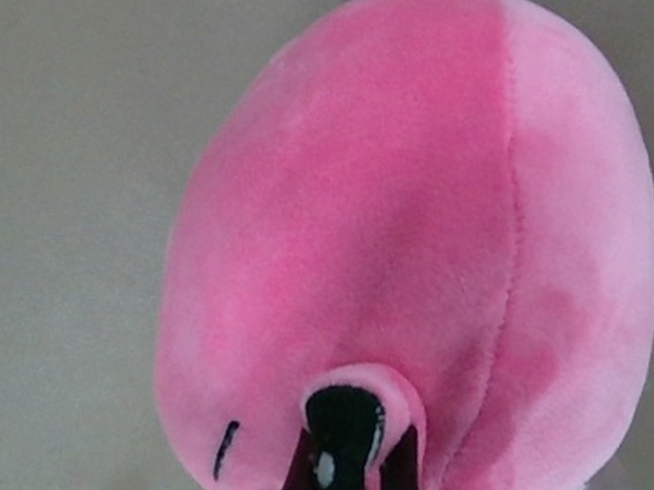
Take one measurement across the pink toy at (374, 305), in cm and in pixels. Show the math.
True span: about 14.9 cm
Edge pixels: (172, 443), (638, 127)
Apparent span = sqrt((638 - 172)^2 + (443 - 127)^2) = 563 px
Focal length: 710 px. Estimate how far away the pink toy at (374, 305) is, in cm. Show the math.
Distance = focal length * true span / apparent span = 710 * 14.9 / 563 = 18.8 cm
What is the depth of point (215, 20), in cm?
27.0
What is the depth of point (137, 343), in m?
0.331
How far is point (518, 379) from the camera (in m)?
0.168
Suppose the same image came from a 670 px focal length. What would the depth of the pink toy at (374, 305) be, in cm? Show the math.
Distance = focal length * true span / apparent span = 670 * 14.9 / 563 = 17.7 cm
